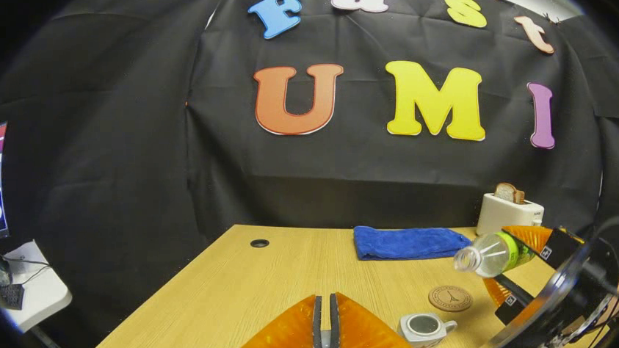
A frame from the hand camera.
- I want to know how far the point at <198, 101> is from the camera.
- 790 millimetres.
- How far is the white toaster at <509, 210> from me, looking through this camera?
- 463 millimetres.
- How far does the camera sit from the point at <374, 126>?
- 715 millimetres.
